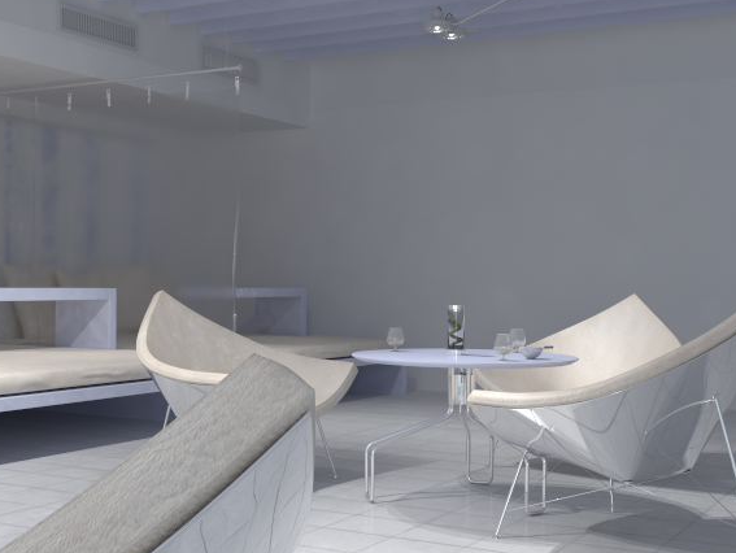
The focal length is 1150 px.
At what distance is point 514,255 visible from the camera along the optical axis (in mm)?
8270

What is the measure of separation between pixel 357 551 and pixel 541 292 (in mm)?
4964

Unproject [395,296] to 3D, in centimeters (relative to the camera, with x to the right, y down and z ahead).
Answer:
(20, 15, 869)

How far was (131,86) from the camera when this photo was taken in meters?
7.07

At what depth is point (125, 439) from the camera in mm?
5677

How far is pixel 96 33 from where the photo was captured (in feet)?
22.2

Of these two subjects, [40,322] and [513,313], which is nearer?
[40,322]

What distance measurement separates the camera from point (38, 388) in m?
4.91

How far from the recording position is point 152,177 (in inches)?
258

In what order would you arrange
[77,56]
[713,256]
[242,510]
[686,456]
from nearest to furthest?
[242,510]
[686,456]
[77,56]
[713,256]

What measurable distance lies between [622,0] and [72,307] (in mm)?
3787

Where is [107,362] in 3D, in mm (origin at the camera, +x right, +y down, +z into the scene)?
(-1254, 415, 5451)

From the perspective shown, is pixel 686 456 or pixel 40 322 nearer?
pixel 686 456

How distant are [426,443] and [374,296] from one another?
3.10 metres

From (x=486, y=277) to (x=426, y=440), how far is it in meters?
2.70

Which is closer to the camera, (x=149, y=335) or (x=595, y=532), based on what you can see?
(x=595, y=532)

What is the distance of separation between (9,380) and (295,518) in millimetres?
4200

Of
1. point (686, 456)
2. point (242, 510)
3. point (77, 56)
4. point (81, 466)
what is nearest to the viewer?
point (242, 510)

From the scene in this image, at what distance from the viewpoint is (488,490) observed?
4499 millimetres

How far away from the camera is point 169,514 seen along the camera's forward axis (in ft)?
2.10

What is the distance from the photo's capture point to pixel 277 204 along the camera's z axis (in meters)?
9.17

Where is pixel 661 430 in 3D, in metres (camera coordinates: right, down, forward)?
(0.85, 0.45, 3.44)

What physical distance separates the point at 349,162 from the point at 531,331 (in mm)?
1920
